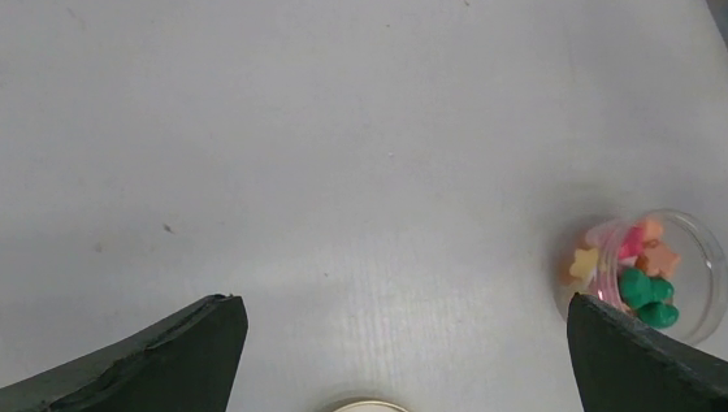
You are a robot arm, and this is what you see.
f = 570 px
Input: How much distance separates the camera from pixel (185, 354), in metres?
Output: 0.115 metres
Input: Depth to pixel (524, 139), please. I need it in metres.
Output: 0.369 metres
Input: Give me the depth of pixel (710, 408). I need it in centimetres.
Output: 7.3 centimetres
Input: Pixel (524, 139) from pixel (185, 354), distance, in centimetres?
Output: 30.1 centimetres
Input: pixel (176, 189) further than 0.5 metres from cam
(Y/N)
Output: N
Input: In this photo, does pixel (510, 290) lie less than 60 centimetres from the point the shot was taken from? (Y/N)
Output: Y
